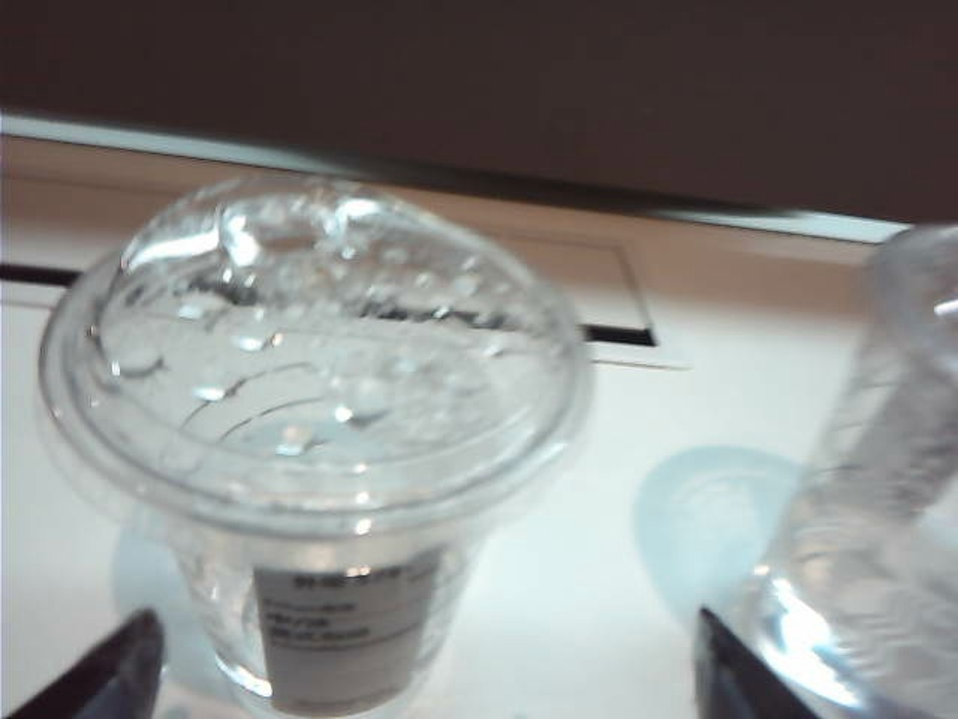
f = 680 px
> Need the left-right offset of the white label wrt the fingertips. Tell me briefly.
To be in line with the white label, the fingertips should slide 1.9 centimeters left.
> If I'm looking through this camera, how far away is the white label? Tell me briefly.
From the viewpoint of this photo, the white label is 12.9 centimeters away.
